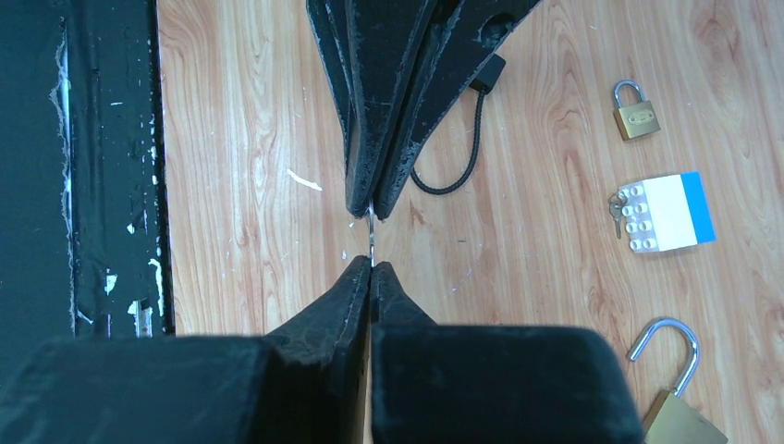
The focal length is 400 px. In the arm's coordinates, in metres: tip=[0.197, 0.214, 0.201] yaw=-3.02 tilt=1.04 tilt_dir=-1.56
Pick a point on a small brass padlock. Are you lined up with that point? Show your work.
Small brass padlock: pixel (635, 116)
Spot straight below the gripper: (342, 274)
Gap right in the picture ≈ 0.275 m
Gap up in the picture ≈ 0.148 m
Picture right, in the arm's axes = (cos(yaw), sin(yaw)) = (cos(-3.02), sin(-3.02)) = (-0.993, -0.121)
Picture up, in the arm's axes = (-sin(yaw), cos(yaw)) = (0.121, -0.993)
Move = gap right * picture right + gap up * picture up = 0.275 * (-0.993, -0.121) + 0.148 * (0.121, -0.993) = (-0.255, -0.180) m
Goal = tip + move = (0.197, 0.214) + (-0.255, -0.180) = (-0.058, 0.034) m
Distance to move = sqrt((-0.255)^2 + (-0.180)^2) = 0.312 m
Lined up (within 0.02 m)? 0.312 >= 0.02, so no
